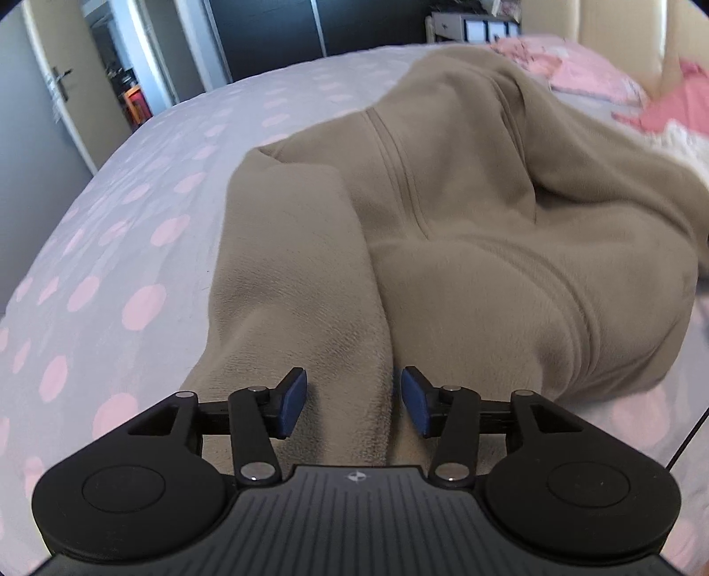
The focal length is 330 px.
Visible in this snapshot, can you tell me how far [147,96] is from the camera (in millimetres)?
2471

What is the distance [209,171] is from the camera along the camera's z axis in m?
0.557

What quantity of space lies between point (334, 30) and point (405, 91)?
204.7cm

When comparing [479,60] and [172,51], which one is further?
[172,51]

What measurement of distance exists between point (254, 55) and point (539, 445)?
2512mm

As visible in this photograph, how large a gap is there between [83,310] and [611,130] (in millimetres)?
787

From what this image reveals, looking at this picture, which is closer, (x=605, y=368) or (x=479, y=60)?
(x=605, y=368)

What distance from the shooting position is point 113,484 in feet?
0.148

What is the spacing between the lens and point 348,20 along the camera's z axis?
1.653 metres

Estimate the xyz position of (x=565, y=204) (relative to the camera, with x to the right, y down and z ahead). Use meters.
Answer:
(0.218, -0.096, 0.294)

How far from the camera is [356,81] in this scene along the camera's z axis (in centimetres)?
80.7

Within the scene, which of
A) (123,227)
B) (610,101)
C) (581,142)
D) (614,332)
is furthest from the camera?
(610,101)

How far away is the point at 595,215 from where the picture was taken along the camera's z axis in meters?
0.238

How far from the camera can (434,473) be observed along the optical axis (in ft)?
0.198

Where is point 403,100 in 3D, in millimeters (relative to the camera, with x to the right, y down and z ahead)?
(52, -234, 349)

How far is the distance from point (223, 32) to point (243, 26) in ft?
0.472

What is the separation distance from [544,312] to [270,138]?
62.0cm

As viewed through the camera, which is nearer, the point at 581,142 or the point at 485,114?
the point at 581,142

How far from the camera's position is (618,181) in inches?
9.36

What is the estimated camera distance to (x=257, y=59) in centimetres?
178.8

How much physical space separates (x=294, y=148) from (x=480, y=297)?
300 millimetres

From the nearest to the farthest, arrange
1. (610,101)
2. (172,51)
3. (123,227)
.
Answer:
(123,227) → (610,101) → (172,51)

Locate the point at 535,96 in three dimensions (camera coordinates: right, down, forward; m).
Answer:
(0.197, -0.224, 0.286)
